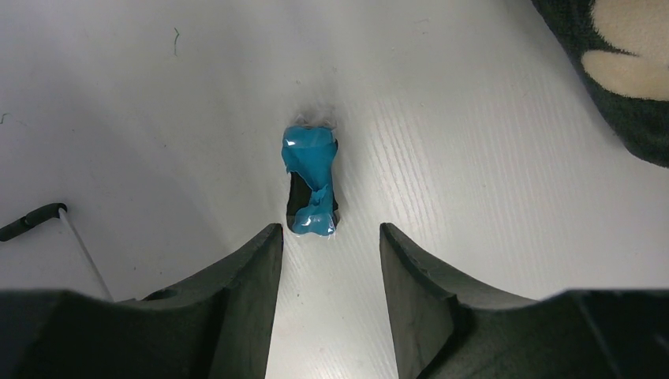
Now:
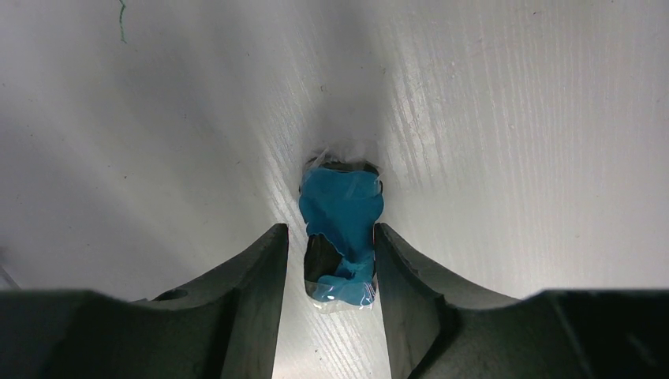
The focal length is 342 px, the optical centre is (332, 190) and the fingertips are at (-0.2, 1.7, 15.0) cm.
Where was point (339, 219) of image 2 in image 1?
[308, 162]
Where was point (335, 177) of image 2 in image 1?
[304, 132]
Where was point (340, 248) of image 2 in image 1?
[310, 183]
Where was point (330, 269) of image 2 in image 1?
[304, 203]
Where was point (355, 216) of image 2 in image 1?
[318, 159]
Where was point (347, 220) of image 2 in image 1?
[313, 163]
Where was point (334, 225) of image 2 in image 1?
[305, 167]
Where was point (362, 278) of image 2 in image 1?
[325, 208]
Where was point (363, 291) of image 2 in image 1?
[328, 222]
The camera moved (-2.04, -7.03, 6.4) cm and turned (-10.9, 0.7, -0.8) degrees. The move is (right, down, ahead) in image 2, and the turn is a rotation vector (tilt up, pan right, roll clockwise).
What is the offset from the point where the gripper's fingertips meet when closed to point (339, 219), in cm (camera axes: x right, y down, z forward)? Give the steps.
Same point in image 1: (308, 162)
Lens distortion: small
With the camera's turn undone = (308, 162) rotated by (10.9, -0.7, 0.8) degrees = (304, 94)
Shift in y = 94 - 219 = -125 px
Pixels from centre = 94 - 190 = -96 px
Depth = (focal length · move down - pixels from centre · move ahead) / shift = (342 · (-7.03) - (-96) · 6.4) / (-125) = (-2404.26 - (-614.4)) / (-125) = -1789.86 / (-125) = 14.3 cm
Right of the camera = (x - centre x) · depth / focal length = (339 - 332) · 14.3 / 342 = 0.3 cm
Down from the camera = (y - centre y) · depth / focal length = (219 - 190) · 14.3 / 342 = 1.2 cm
From the fingertips = (right, down, depth) - fingertips = (0.3, 1.2, 14.3) - (-0.2, 1.7, 15.0) = (0.5, -0.5, -0.7) cm
Between the fingers? yes
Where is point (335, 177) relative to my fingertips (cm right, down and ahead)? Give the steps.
Same point in image 1: (304, 132)
Lens distortion: small
With the camera's turn undone = (304, 132) rotated by (10.9, -0.7, 0.8) degrees = (300, 61)
Shift in y = 61 - 177 = -116 px
Pixels from centre = 61 - 190 = -129 px
Depth = (focal length · move down - pixels from centre · move ahead) / shift = (342 · (-7.03) - (-129) · 6.4) / (-116) = (-2404.26 - (-825.6)) / (-116) = -1578.66 / (-116) = 13.6 cm
Right of the camera = (x - centre x) · depth / focal length = (335 - 332) · 13.6 / 342 = 0.1 cm
Down from the camera = (y - centre y) · depth / focal length = (177 - 190) · 13.6 / 342 = -0.5 cm
From the fingertips = (right, down, depth) - fingertips = (0.1, -0.5, 13.6) - (-0.2, 1.7, 15.0) = (0.3, -2.2, -1.4) cm
Between the fingers? no
